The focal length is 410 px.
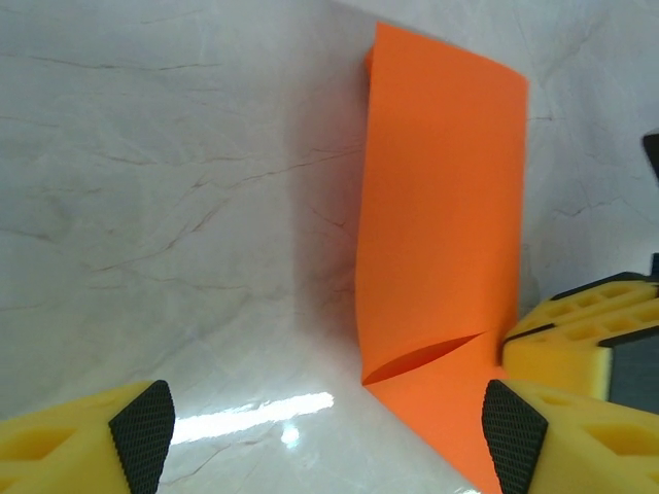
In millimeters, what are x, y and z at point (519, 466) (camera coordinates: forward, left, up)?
(78, -38, -43)

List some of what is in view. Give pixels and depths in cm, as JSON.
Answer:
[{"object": "paper", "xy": [443, 205], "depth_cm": 15.3}]

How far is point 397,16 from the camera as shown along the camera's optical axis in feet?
0.47

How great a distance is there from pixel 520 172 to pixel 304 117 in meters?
0.11

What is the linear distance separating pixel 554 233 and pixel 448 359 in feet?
0.32

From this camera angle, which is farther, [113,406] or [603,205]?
[603,205]

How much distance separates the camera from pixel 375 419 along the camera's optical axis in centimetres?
15.3

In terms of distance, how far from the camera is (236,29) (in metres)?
0.12

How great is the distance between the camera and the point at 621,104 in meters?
0.23

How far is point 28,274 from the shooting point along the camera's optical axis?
3.74 inches

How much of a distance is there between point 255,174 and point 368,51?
0.06 metres

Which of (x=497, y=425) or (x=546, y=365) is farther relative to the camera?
(x=546, y=365)

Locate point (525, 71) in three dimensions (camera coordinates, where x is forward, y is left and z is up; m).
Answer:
(0.183, -0.092, 0.081)

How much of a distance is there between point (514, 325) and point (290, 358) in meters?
0.11

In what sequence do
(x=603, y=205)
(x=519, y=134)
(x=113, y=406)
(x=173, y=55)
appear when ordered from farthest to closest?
(x=603, y=205) > (x=519, y=134) > (x=173, y=55) > (x=113, y=406)

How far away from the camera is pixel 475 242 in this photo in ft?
0.53

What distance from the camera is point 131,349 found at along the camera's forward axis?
0.353 ft

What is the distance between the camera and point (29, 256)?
9.5cm
